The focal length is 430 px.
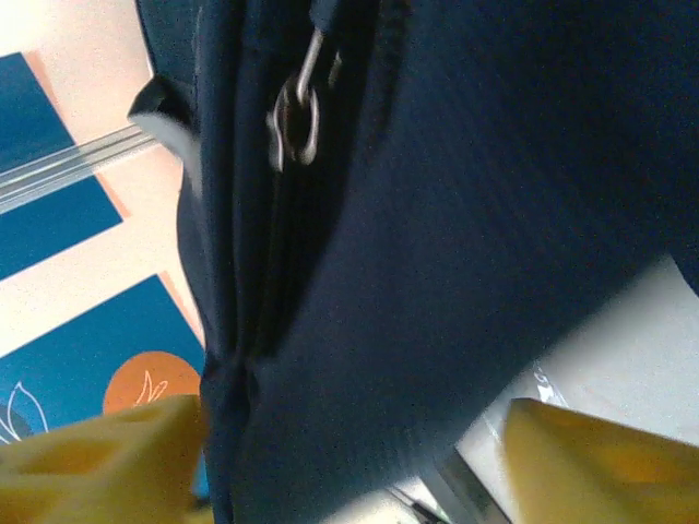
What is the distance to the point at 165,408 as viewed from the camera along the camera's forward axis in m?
0.082

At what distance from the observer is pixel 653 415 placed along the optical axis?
0.578 feet

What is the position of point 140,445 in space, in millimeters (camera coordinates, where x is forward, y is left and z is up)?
(69, 33, -30)

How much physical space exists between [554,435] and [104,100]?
741 millimetres

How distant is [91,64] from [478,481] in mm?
663

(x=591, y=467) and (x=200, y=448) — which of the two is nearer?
(x=591, y=467)

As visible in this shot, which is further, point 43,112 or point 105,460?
point 43,112

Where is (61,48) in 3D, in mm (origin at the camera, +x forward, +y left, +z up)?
(508, 342, 256)

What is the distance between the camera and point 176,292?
2.501ft

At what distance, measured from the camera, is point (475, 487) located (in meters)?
0.374

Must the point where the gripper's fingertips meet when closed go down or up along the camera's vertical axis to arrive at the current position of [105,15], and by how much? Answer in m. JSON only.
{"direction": "up", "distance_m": 0.322}

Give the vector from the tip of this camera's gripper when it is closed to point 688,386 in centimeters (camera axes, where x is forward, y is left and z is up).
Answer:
(6.2, -12.4, -1.2)

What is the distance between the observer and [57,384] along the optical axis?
67.7 cm

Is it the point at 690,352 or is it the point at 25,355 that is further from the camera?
the point at 25,355

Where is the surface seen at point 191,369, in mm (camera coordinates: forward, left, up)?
(748, 273, -188)

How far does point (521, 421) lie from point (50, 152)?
0.811 m

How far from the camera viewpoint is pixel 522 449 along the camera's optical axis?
8.4cm

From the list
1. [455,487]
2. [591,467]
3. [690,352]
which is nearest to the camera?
[591,467]

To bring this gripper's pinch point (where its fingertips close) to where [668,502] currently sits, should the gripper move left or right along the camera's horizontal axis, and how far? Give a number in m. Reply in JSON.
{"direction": "right", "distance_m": 0.043}

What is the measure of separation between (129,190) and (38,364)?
320mm

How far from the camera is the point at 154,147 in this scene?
2.592 feet

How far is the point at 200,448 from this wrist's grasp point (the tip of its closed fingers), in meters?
0.035

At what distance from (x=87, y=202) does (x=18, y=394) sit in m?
0.325

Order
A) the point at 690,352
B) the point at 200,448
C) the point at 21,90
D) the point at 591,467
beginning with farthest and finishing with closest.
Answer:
the point at 21,90, the point at 690,352, the point at 200,448, the point at 591,467

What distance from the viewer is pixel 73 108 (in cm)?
61.4

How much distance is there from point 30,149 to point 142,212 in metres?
0.186

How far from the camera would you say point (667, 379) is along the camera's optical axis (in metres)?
0.162
